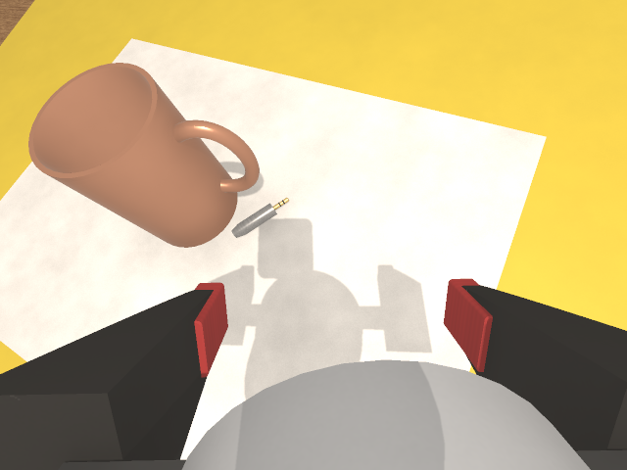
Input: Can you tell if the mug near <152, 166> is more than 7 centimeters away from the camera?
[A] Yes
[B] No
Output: [A] Yes
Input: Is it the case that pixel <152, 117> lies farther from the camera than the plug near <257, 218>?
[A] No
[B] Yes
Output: [A] No
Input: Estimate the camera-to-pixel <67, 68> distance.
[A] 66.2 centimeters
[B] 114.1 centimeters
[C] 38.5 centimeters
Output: [C] 38.5 centimeters
